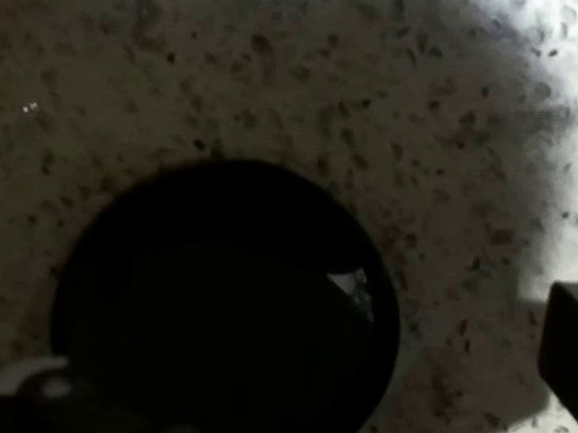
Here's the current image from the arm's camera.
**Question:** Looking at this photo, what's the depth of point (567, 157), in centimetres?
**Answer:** 17.6

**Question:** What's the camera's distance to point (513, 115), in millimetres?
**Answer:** 172

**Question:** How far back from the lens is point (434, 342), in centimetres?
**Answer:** 18.6

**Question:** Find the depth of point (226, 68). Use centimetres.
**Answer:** 16.3

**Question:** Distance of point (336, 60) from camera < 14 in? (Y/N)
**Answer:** Y

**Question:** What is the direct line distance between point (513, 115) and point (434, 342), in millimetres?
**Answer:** 54

